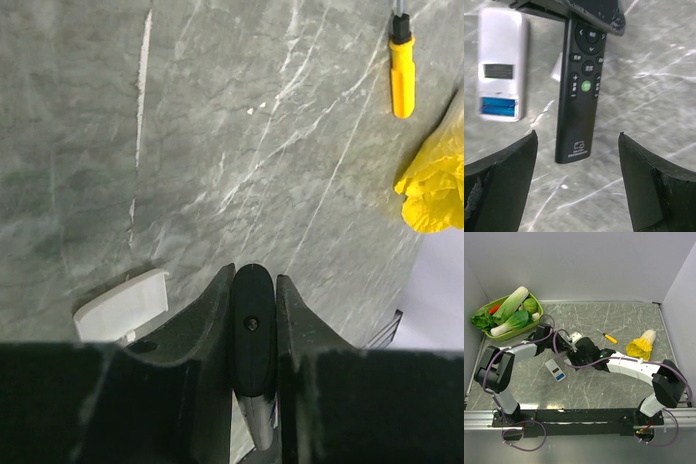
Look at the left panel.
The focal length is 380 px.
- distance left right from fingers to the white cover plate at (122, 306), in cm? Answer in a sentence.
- The left/right displacement of the white cover plate at (122, 306) relative to the tool tip is 7 centimeters left.
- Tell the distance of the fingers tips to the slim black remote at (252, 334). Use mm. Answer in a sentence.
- Right now, the slim black remote at (252, 334) is 64 millimeters from the gripper tips.
